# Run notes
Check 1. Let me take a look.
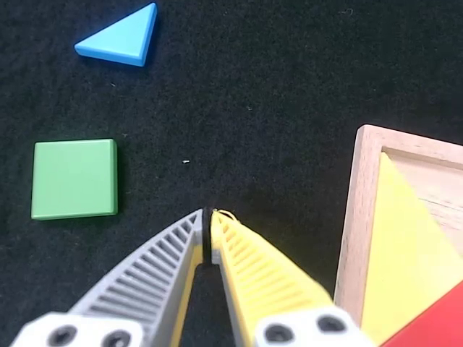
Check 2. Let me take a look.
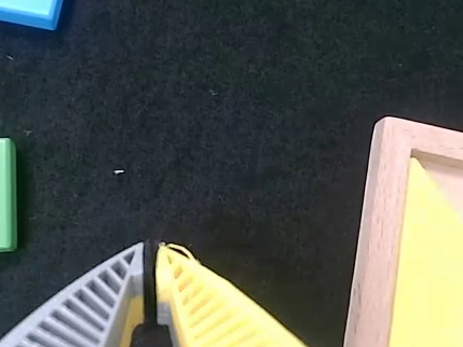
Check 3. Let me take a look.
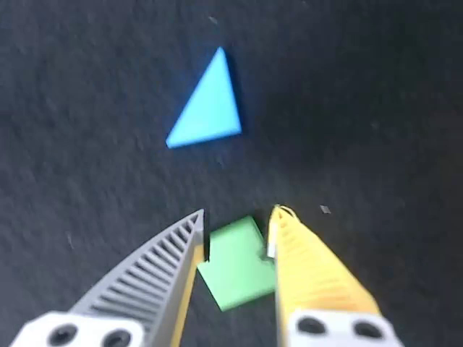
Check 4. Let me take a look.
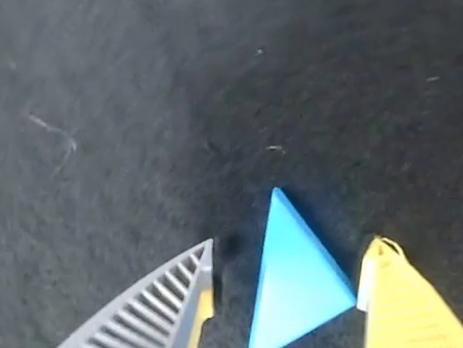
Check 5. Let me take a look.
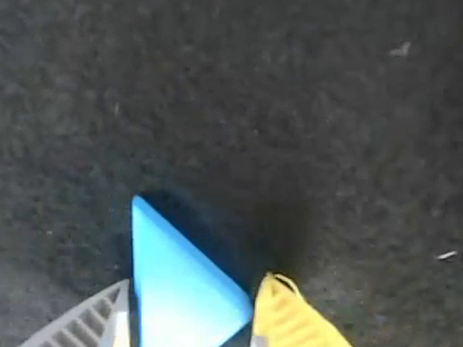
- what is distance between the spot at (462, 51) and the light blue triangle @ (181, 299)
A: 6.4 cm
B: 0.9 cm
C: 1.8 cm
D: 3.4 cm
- A
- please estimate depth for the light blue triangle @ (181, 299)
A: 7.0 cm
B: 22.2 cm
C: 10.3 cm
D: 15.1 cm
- C
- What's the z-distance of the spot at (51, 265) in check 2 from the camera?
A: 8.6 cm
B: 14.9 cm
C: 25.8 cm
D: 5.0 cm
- B
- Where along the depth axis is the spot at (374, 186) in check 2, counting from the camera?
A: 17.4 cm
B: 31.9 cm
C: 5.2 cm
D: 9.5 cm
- A
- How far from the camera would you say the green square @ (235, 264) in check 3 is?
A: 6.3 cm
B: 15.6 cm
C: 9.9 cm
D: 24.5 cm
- B
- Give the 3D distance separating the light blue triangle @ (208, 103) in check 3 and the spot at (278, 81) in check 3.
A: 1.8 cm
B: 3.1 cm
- B
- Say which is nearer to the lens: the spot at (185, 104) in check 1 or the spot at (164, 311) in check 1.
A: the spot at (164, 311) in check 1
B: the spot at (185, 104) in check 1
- A
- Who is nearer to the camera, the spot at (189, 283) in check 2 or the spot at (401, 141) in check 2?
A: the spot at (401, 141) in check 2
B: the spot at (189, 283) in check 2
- B
